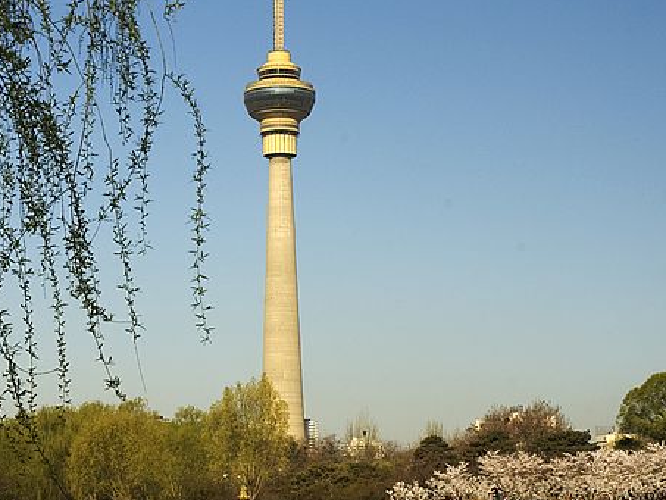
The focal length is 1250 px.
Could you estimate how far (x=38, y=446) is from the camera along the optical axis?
484 cm

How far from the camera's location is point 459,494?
68211 mm

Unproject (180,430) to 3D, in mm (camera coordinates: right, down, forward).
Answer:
(-9166, 10798, 74322)

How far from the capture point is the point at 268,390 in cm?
6615

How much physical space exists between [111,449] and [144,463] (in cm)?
193

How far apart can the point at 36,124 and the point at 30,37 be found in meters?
0.37

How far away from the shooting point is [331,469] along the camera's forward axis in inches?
2770

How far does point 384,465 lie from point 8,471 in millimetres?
26961

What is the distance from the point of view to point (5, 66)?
4971mm

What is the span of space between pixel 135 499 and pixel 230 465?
19.9 ft

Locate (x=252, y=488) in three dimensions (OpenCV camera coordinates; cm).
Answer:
(-425, 1255, 6531)

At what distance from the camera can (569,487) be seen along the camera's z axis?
61848 mm

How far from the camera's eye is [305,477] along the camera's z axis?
227 feet

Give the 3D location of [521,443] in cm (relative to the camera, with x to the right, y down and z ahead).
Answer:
(1046, 1078, 7012)

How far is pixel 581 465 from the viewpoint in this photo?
207ft

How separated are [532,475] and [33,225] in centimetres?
6110

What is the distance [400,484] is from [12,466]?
22.8m

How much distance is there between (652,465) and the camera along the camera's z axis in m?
60.3
